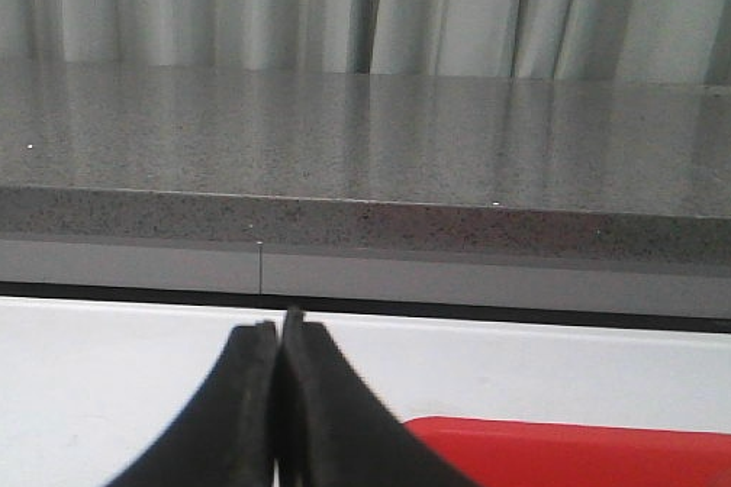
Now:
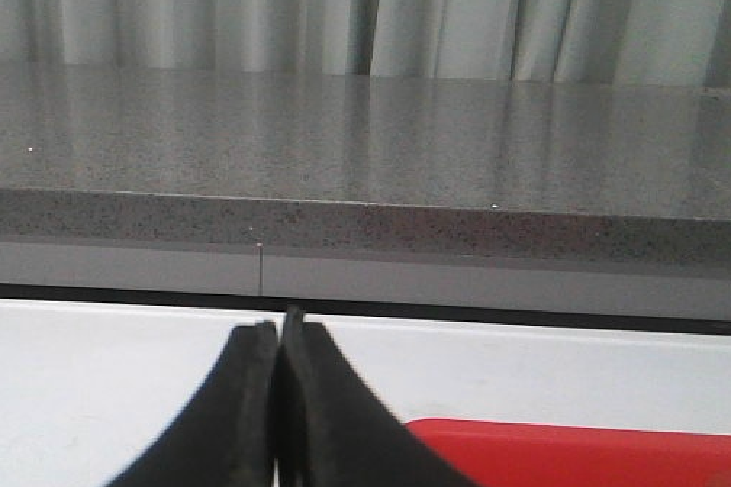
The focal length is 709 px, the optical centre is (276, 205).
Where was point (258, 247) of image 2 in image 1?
[259, 244]
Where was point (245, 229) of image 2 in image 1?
[246, 227]
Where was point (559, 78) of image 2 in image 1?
[559, 76]
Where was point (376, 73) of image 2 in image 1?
[376, 70]
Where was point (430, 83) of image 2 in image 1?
[430, 80]
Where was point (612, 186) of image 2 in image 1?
[613, 183]
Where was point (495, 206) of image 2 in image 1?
[496, 204]
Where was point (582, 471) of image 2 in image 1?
[583, 470]
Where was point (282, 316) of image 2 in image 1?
[282, 315]
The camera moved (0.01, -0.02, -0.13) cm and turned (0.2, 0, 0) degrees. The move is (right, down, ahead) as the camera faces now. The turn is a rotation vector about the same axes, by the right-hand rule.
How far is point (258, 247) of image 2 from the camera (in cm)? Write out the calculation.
In image 1: (259, 244)
Lens distortion: small
With the camera's turn undone = (259, 244) rotated by (-0.2, 0, 0) degrees = (259, 246)
Shift in x = 259 − 258 = 1 px, too small to triangulate
Depth ≈ 56.0 cm
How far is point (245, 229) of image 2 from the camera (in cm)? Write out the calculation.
In image 1: (246, 227)
Lens distortion: small
With the camera's turn undone = (246, 227) rotated by (-0.2, 0, 0) degrees = (246, 229)
Shift in x = 246 − 245 = 1 px, too small to triangulate
Depth ≈ 55.4 cm
